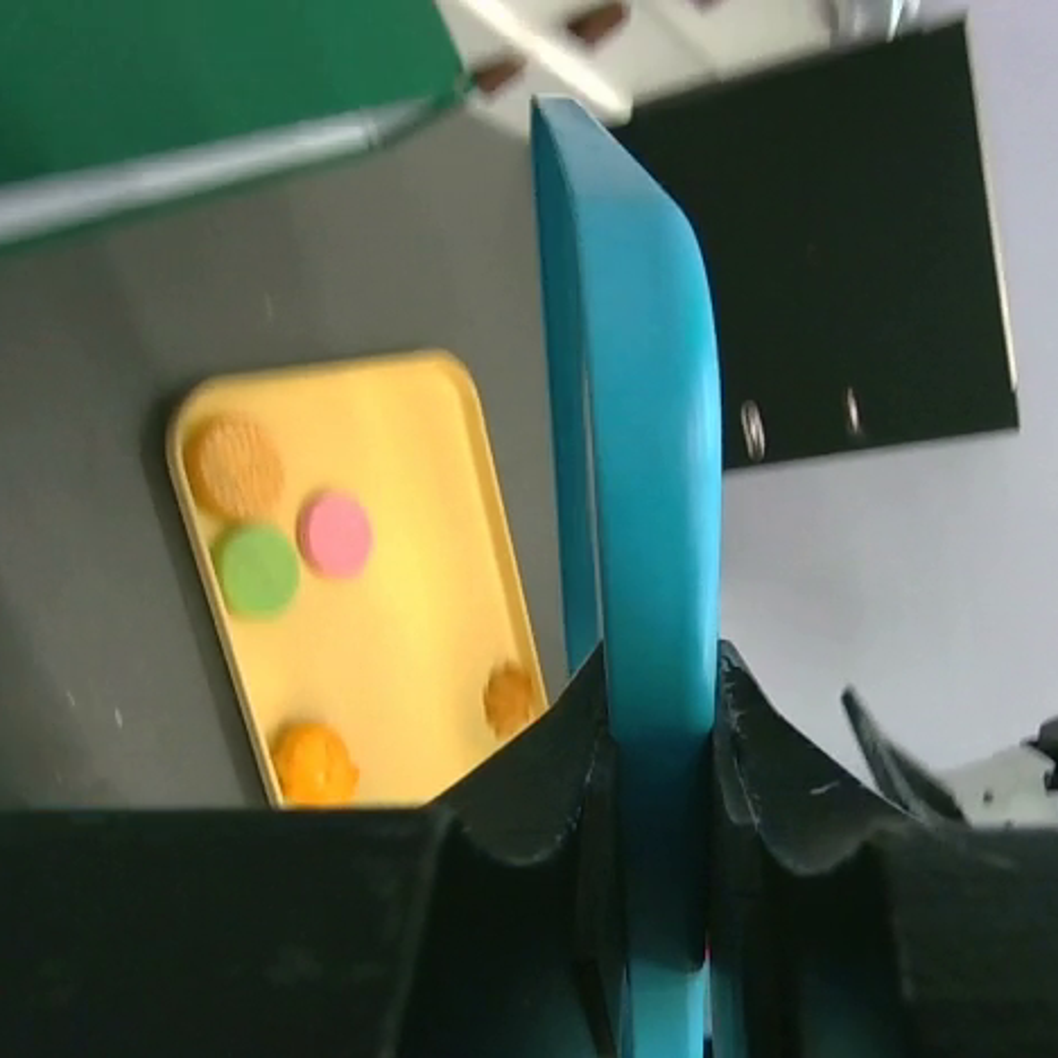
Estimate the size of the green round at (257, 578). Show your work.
Real size ≈ 4.3 cm
Edge pixels: (257, 525), (257, 618)
Size in pixels = 618 - 525 = 93 px
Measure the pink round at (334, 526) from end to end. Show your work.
Real size ≈ 4.3 cm
Edge pixels: (334, 491), (334, 575)
Size in pixels = 575 - 491 = 84 px
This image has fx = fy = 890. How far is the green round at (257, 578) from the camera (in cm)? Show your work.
Distance = focal length × real size / size in pixels = 890 × 4.3 / 93 = 41.2 cm
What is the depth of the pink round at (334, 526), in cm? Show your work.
Distance = focal length × real size / size in pixels = 890 × 4.3 / 84 = 45.6 cm
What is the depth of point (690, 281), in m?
0.09
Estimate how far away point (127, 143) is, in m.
0.27
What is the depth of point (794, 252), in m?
0.65
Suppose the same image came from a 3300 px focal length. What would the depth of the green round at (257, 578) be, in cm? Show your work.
Distance = focal length × real size / size in pixels = 3300 × 4.3 / 93 = 152.6 cm
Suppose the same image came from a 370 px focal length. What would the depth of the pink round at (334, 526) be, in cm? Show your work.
Distance = focal length × real size / size in pixels = 370 × 4.3 / 84 = 18.9 cm
